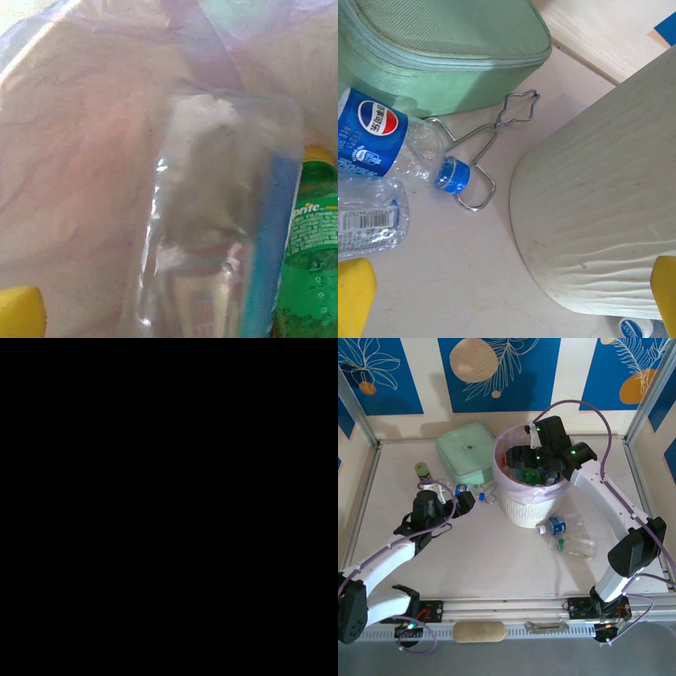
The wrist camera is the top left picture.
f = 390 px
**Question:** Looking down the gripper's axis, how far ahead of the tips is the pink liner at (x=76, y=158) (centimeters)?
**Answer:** 5.9 centimeters

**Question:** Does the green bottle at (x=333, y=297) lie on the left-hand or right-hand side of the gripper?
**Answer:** right

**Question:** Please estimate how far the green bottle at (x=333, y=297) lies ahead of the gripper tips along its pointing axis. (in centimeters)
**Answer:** 4.8 centimeters

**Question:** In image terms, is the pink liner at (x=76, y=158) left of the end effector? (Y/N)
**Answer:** Y

